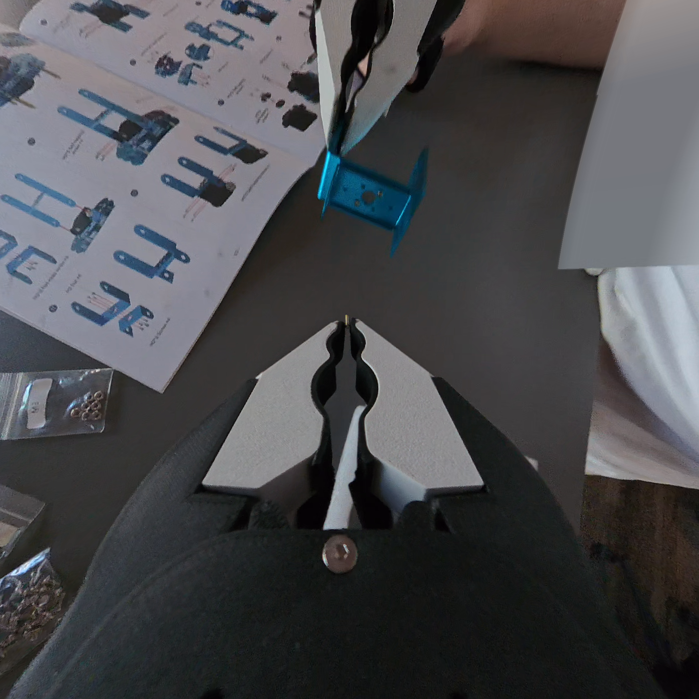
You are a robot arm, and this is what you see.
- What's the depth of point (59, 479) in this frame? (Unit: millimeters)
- 171 millimeters
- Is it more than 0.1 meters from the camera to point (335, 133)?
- yes
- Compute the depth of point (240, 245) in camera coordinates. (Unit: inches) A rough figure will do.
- 8 inches
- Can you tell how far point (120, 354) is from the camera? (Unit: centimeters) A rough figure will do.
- 19 centimeters
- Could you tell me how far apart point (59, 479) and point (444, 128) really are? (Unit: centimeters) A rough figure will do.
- 38 centimeters
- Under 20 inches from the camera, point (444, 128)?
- yes
